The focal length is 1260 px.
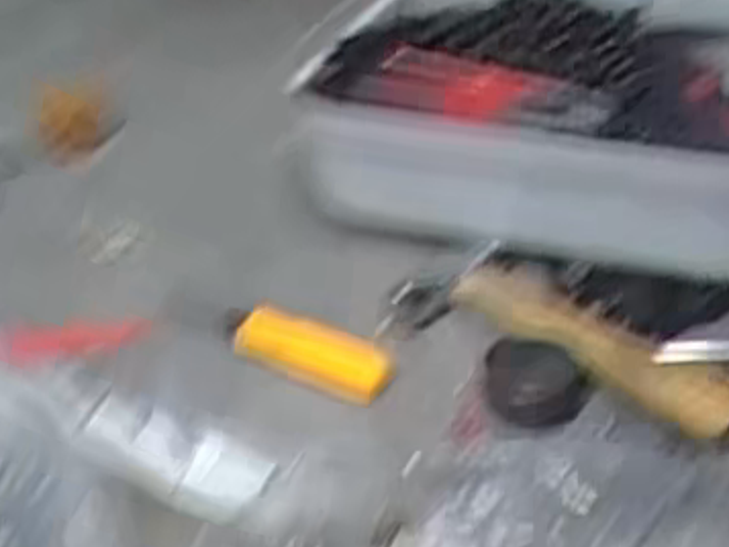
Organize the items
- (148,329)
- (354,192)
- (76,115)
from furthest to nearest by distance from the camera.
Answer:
(76,115), (354,192), (148,329)

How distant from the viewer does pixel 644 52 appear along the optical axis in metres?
0.606

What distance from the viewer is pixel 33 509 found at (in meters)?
0.427

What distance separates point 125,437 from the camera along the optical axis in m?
0.496

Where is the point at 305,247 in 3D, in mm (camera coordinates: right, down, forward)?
(-28, -12, 595)

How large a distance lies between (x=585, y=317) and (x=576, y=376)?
0.038m

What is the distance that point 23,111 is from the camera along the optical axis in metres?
0.717

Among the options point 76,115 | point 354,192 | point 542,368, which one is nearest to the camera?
point 542,368

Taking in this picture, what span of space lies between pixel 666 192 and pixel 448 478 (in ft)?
0.475

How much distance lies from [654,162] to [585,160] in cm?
2.8

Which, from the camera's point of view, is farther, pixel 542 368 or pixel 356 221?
pixel 356 221

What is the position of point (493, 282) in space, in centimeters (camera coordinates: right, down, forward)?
(5.5, 0.4, 53.5)

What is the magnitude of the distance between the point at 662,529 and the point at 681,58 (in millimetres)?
292

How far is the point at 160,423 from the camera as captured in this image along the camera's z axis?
0.495 m

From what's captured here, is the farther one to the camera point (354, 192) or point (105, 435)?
point (354, 192)

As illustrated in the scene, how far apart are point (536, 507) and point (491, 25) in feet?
0.906

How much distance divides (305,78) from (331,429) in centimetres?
19.0

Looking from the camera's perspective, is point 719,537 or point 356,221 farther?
point 356,221

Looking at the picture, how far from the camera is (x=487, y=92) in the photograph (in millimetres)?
603

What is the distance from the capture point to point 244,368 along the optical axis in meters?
0.518

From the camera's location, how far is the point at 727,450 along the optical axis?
0.451 meters

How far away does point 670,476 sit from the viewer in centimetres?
44.7

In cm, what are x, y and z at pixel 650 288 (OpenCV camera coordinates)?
(12.1, 0.6, 52.8)
